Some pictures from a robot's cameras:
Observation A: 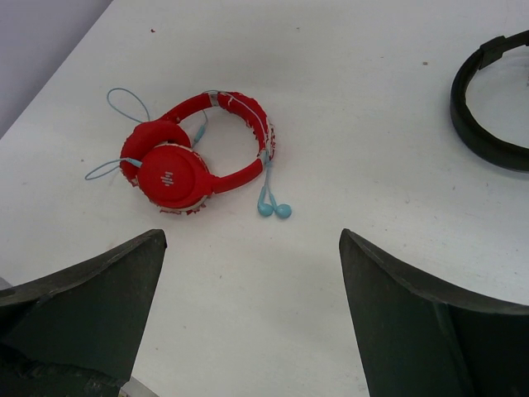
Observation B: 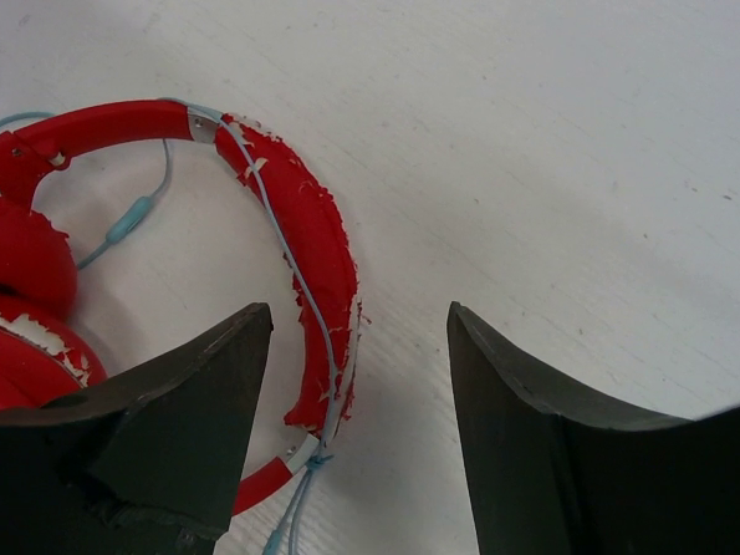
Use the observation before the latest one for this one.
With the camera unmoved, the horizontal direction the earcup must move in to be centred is right.
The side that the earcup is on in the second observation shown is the left.
